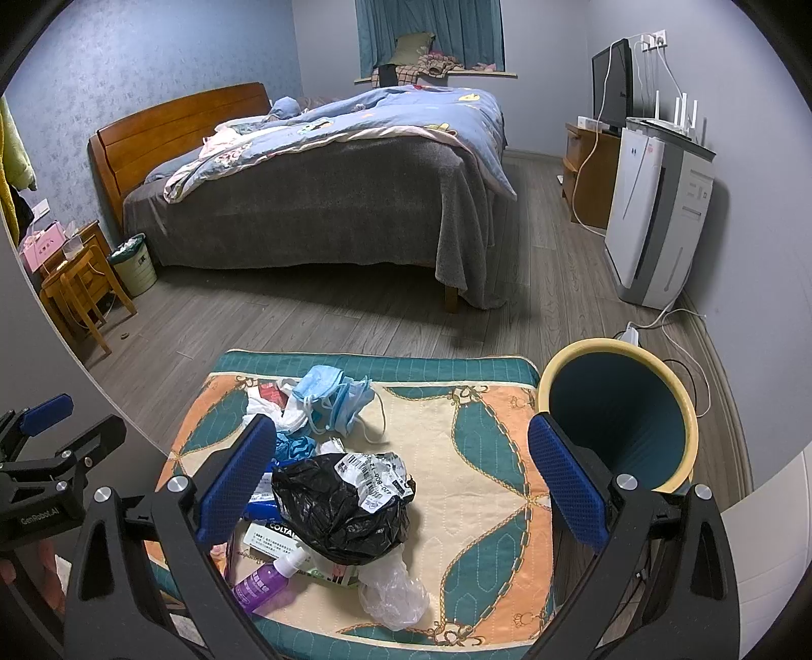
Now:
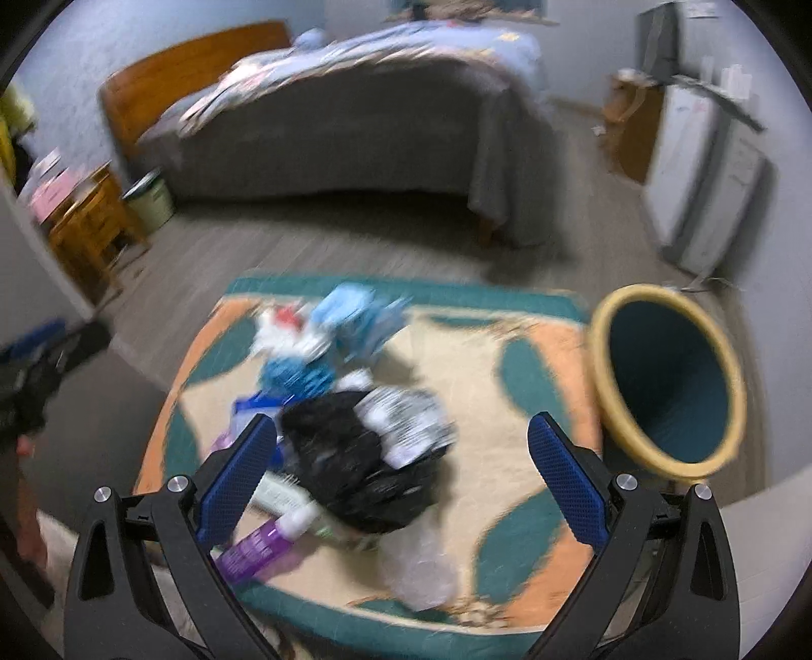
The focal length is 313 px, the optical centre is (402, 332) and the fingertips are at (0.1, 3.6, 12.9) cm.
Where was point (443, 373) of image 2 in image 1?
[408, 438]
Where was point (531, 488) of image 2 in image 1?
[489, 527]
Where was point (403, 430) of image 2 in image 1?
[375, 483]
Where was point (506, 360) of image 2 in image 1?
[463, 423]
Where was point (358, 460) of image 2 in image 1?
[339, 507]
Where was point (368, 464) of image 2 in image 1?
[347, 510]
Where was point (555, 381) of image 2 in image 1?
[508, 436]
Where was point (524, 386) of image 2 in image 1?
[479, 444]
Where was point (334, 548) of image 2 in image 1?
[323, 585]
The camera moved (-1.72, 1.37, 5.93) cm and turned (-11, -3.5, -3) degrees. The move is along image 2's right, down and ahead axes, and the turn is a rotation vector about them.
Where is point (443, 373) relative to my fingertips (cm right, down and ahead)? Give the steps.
Same point in image 1: (408, 438)
Lens distortion: small
Without the rotation = (408, 438) rotated by (11, 3.5, 3) degrees = (423, 375)
Disparity in x = 423 - 443 = -20 px
Pixels from centre = 423 - 402 = 21 px
Depth = (focal length × move right - pixels from centre × move ahead) / disparity = (313 × (-1.72) - 21 × 5.93) / (-20) = (-538.36 - 124.53) / (-20) = -662.89 / (-20) = 33.1 cm
Right of the camera = (x - centre x) × depth / focal length = (443 - 402) × 33.1 / 313 = 4.3 cm
Down from the camera = (y - centre y) × depth / focal length = (373 - 332) × 33.1 / 313 = 4.3 cm
From the fingertips = (right, down, depth) - fingertips = (4.3, 4.3, 33.1) - (0.1, 3.6, 12.9) = (4.2, 0.7, 20.2) cm
Between the fingers? no
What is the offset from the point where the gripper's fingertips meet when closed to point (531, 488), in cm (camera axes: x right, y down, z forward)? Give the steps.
Same point in image 1: (489, 527)
Lens distortion: too large to triangulate
Depth by eye ≈ 23.5 cm
Right of the camera ≈ 11.4 cm
Down from the camera ≈ 13.8 cm
From the fingertips = (right, down, depth) - fingertips = (11.4, 13.8, 23.5) - (0.1, 3.6, 12.9) = (11.3, 10.2, 10.6) cm
Between the fingers? no
